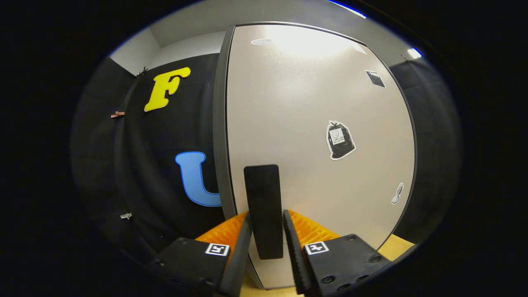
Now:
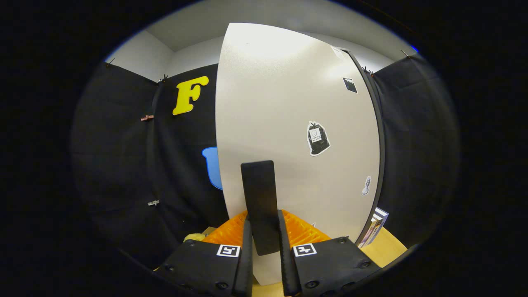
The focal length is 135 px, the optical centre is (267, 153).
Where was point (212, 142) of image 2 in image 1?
[187, 144]
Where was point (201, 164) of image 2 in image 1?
[174, 172]
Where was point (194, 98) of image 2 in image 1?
[171, 91]
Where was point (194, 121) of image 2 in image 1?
[166, 119]
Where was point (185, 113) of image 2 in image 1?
[158, 109]
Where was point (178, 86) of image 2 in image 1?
[155, 78]
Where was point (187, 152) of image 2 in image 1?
[158, 156]
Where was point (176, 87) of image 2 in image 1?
[153, 80]
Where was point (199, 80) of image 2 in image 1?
[180, 71]
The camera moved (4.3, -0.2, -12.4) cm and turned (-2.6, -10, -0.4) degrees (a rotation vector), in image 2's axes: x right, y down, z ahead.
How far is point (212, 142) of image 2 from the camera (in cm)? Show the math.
Same point in image 1: (187, 144)
Lens distortion: too large to triangulate
Depth ≈ 67.7 cm
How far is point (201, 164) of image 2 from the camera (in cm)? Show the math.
Same point in image 1: (174, 172)
Lens distortion: too large to triangulate
Depth ≈ 67.3 cm
